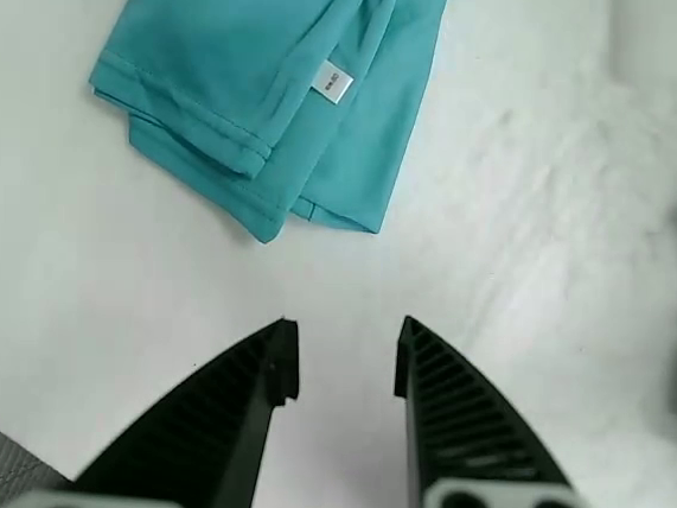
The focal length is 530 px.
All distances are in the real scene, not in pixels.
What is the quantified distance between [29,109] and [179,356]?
0.158 metres

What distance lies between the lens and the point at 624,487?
247 millimetres

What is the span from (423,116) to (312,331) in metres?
0.118

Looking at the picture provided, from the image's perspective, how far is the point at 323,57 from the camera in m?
0.238

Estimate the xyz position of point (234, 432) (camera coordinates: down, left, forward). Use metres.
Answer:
(0.032, 0.018, 0.094)

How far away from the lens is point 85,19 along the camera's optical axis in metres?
0.285

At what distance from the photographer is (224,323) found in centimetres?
27.4

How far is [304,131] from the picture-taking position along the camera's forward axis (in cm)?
24.2

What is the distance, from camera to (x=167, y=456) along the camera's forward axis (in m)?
0.087

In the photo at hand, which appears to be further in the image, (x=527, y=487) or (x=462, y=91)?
(x=462, y=91)

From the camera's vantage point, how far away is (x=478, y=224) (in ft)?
0.836

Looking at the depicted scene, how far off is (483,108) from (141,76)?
6.47 inches

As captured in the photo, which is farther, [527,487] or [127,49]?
[127,49]

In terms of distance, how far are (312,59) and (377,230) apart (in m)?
0.083

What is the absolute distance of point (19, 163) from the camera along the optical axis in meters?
0.292

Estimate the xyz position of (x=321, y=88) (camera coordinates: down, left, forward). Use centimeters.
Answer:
(-7.4, 0.7, 24.0)

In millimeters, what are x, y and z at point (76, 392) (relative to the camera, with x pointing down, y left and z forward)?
(75, 142, 288)

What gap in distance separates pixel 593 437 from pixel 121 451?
0.228 m

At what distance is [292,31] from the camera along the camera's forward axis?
24.0 cm

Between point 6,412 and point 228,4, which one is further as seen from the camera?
point 6,412

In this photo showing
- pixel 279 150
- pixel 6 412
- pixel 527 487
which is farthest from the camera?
pixel 6 412

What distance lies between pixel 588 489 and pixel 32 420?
0.944 ft

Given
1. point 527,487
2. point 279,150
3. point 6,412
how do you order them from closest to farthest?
point 527,487
point 279,150
point 6,412
